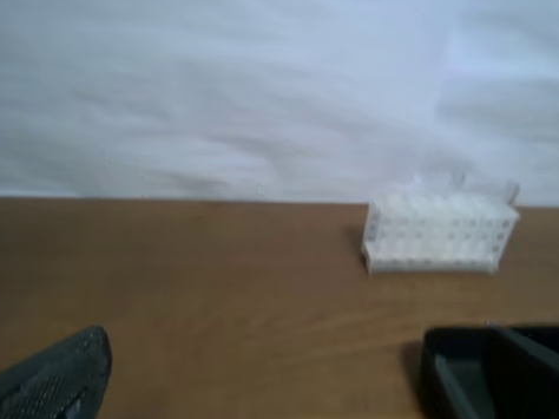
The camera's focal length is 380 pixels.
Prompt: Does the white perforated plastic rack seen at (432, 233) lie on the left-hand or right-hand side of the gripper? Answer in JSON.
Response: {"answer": "right"}

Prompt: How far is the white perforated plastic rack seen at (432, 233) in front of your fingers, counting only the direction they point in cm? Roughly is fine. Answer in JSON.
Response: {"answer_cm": 35}

